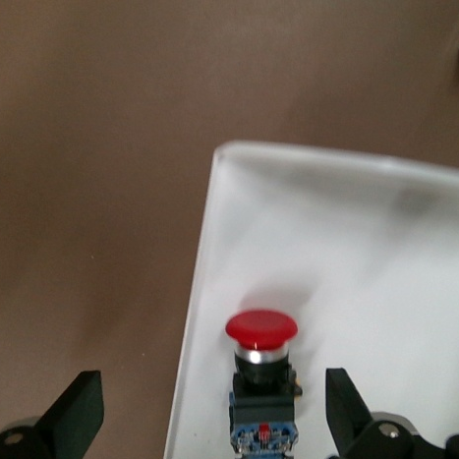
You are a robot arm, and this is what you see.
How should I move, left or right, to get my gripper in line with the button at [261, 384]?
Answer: Right.
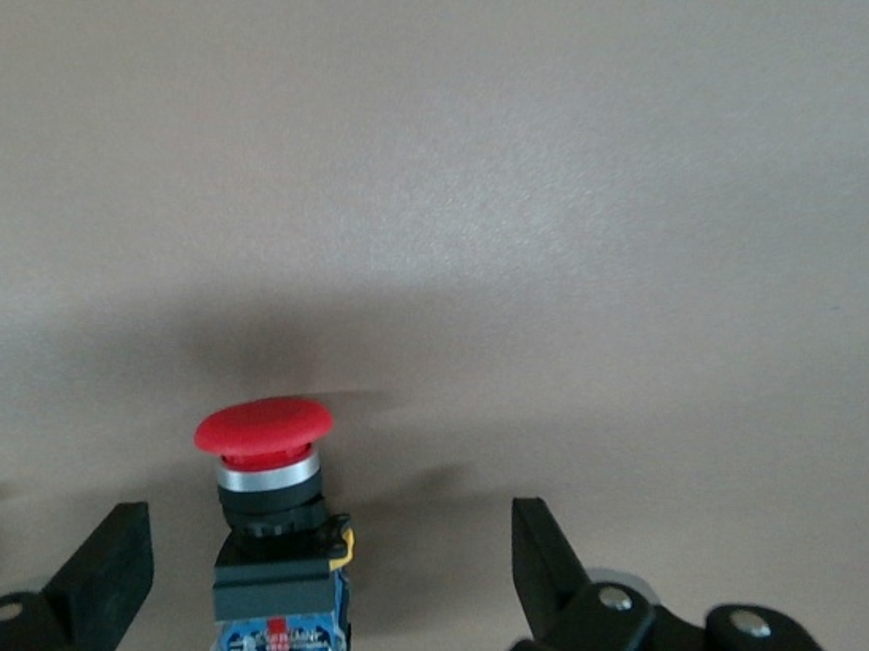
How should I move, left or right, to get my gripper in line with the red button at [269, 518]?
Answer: Left.
